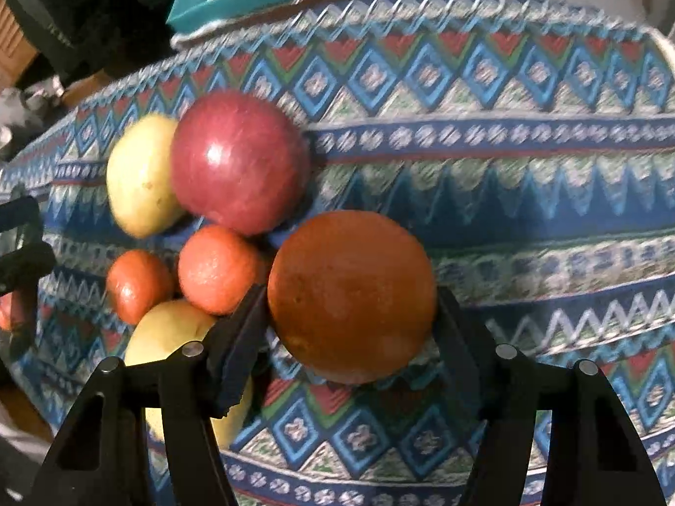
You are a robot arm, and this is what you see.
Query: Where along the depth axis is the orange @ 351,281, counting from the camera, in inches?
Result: approx. 3.5 inches
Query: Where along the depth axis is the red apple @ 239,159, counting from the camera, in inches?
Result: approx. 4.6 inches
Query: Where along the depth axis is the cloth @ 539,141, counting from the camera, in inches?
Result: approx. 5.7 inches
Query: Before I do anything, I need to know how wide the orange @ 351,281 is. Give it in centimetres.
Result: approx. 5.6 centimetres
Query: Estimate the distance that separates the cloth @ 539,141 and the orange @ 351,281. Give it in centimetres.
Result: approx. 13.7 centimetres
